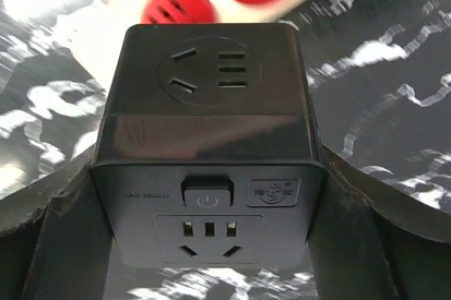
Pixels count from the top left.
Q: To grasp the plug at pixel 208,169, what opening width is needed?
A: 5.6cm
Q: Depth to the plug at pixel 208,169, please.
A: 10.5cm
